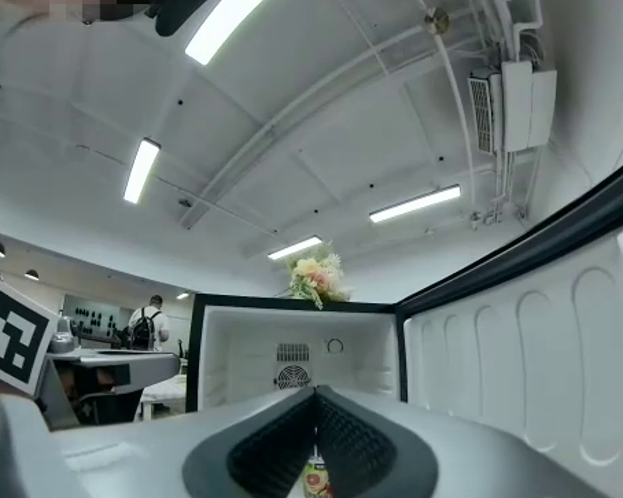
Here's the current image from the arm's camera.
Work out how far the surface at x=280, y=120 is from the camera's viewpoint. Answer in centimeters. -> 232.8 cm
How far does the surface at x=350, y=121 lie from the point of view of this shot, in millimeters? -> 2332 mm
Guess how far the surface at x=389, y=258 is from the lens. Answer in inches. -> 165.6 in
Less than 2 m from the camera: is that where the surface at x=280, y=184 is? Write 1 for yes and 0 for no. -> 0
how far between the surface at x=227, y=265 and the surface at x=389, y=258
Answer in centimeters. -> 358.8 cm
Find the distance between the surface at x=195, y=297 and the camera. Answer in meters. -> 0.338 m
